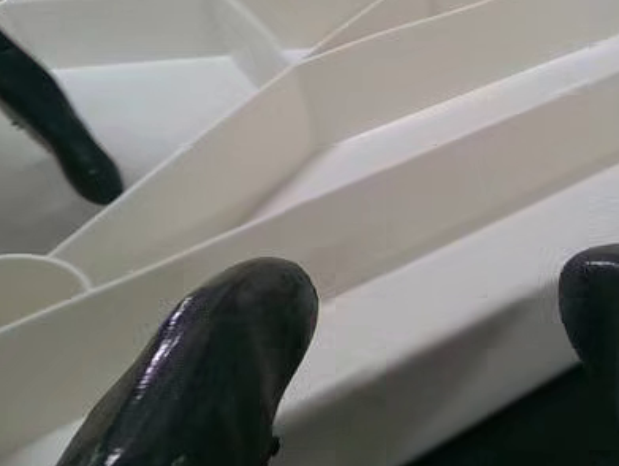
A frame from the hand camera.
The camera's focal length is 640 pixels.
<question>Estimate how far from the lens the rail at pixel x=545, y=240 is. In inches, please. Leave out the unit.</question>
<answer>5.4</answer>
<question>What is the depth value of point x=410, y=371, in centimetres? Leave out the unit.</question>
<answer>12.7</answer>
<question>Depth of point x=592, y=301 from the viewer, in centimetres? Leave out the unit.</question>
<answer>8.6</answer>
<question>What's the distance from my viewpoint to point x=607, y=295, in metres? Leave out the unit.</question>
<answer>0.083</answer>
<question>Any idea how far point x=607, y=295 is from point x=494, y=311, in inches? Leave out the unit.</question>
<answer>1.8</answer>
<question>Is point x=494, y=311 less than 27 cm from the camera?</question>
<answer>yes</answer>
